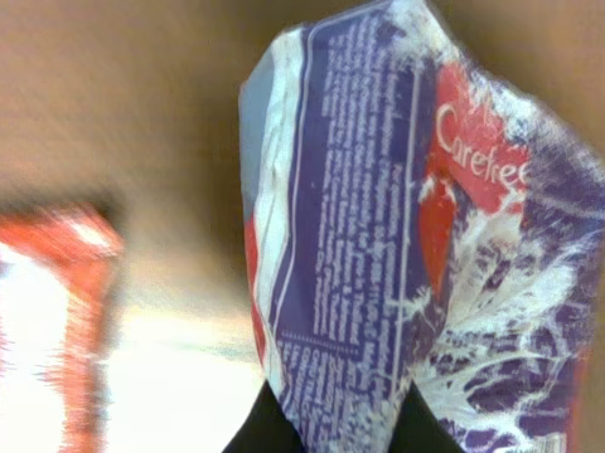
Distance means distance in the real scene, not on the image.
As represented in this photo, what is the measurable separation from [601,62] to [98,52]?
0.229 m

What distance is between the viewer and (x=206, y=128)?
155 mm

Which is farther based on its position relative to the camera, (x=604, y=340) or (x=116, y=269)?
(x=604, y=340)

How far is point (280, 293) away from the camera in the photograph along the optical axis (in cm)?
7.0

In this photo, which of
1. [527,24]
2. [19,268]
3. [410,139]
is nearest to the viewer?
[410,139]

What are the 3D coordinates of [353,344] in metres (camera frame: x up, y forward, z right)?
(-0.018, 0.062, 0.008)

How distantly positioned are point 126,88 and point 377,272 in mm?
127

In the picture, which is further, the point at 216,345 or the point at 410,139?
the point at 216,345

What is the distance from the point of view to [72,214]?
0.147m

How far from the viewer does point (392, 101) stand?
0.065 metres

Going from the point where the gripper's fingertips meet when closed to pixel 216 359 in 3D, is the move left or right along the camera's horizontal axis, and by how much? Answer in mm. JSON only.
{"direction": "left", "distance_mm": 39}

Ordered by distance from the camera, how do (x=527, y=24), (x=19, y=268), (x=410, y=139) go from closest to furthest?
(x=410, y=139) < (x=19, y=268) < (x=527, y=24)

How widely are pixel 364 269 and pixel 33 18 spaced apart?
0.488 feet

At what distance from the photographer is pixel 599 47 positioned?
195 mm

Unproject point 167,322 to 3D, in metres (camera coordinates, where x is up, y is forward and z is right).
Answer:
(-0.036, 0.155, -0.050)

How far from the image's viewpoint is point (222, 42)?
6.11 inches

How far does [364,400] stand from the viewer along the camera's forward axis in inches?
2.38

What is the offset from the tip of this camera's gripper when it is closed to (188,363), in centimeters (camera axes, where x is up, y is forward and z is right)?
(-1.7, 6.2, -4.9)

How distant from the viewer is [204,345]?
0.158 m

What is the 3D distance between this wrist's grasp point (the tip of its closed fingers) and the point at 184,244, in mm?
83

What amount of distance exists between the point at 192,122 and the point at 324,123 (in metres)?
0.098

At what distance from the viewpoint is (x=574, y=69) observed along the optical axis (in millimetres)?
191

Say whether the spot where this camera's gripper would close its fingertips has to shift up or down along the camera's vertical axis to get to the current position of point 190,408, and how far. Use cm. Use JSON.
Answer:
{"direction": "down", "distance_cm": 3.5}

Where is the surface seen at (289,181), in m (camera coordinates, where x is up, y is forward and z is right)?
(0.008, 0.072, -0.002)

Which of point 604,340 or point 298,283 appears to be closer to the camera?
point 298,283

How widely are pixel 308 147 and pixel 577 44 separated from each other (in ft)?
0.646
